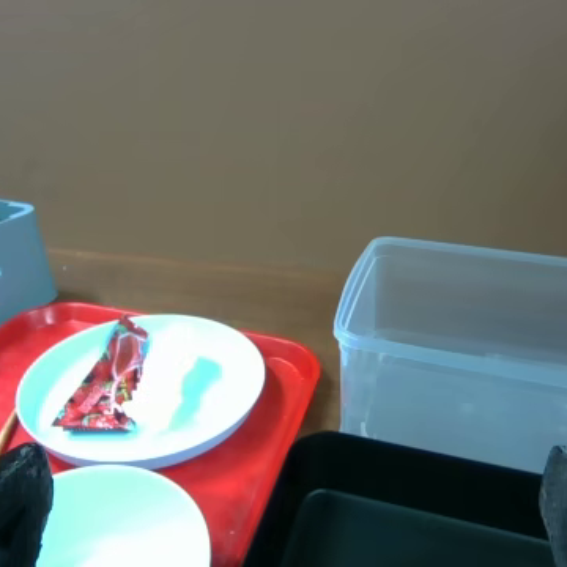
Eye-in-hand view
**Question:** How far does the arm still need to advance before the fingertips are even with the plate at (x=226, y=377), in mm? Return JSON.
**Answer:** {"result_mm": 272}

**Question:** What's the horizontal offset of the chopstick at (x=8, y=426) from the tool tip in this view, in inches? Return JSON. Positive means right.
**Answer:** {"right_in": -8.1}

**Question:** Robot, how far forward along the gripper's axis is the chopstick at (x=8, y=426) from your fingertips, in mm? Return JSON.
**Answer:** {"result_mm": 214}

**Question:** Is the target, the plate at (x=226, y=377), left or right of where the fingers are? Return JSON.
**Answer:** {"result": "left"}

